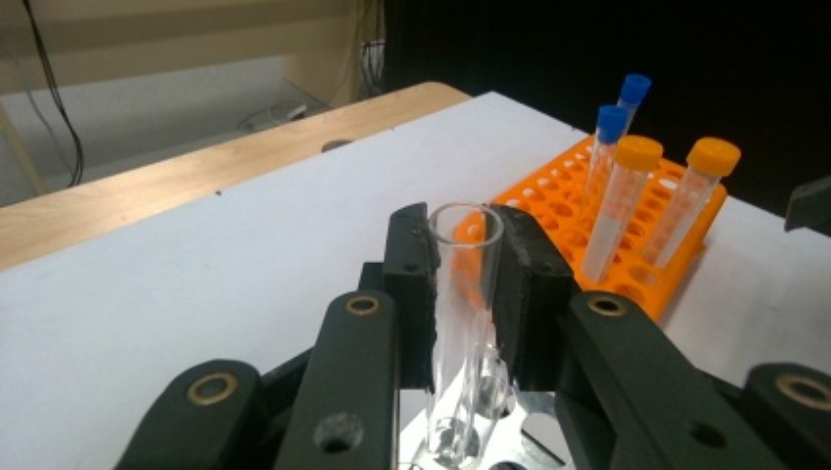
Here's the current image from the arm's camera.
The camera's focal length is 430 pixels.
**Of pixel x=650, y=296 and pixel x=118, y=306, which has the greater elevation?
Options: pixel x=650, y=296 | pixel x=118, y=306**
pixel x=650, y=296

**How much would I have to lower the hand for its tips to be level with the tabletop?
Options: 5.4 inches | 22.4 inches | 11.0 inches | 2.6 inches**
5.4 inches

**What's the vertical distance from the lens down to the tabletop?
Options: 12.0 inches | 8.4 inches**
8.4 inches

